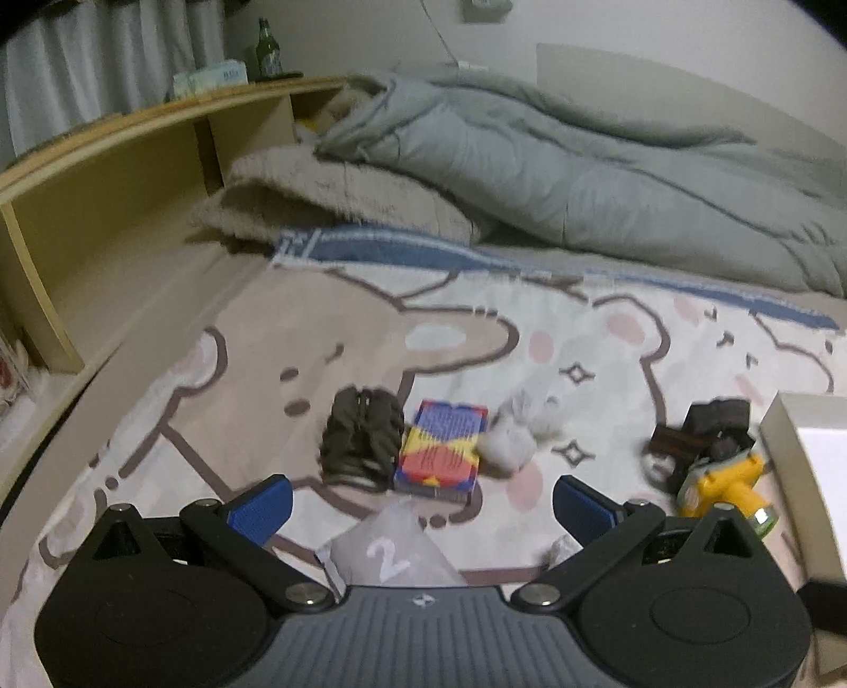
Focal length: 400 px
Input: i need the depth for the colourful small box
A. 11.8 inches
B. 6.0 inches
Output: A
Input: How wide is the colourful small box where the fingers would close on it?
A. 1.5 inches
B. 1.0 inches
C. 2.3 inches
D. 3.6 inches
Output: C
